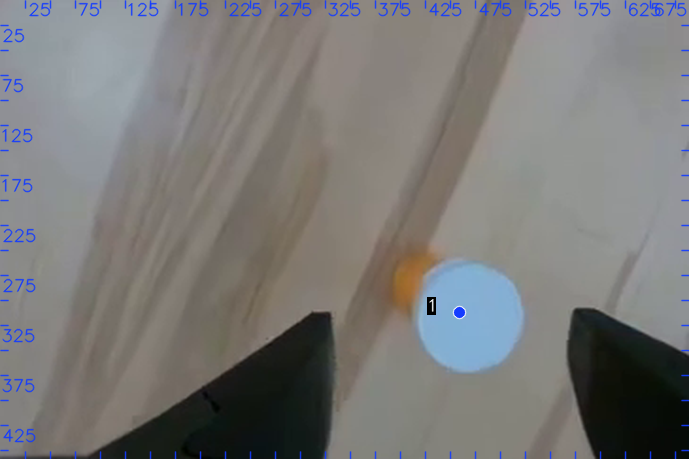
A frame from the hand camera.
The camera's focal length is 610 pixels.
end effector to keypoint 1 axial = 4 centimetres.
